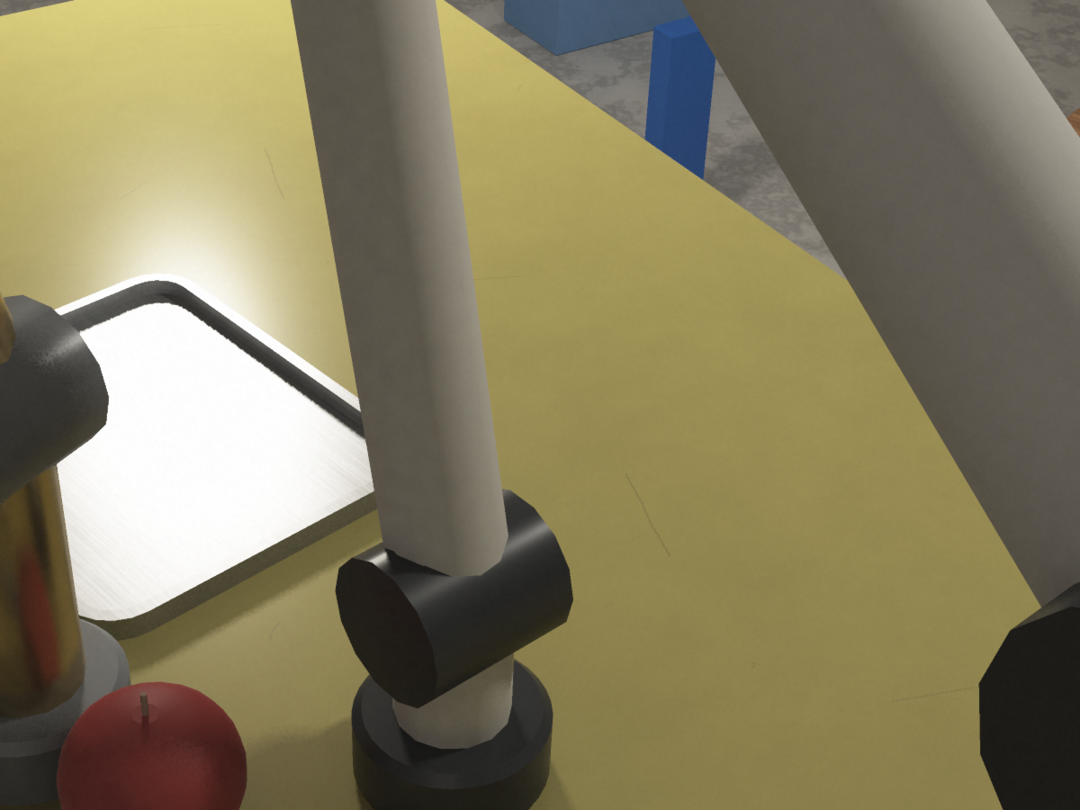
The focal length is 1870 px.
line length the tray at (199, 455) to the point at (209, 681) - 15.4 cm
depth of the point at (783, 581) - 86.0 cm
depth to the point at (210, 498) - 88.8 cm
camera range to the point at (449, 793) - 71.1 cm
distance from the point at (257, 403) to the point at (210, 498) - 7.8 cm
depth at the tray at (199, 455) - 91.4 cm
dist the point at (449, 793) to the point at (976, 256) - 45.6 cm
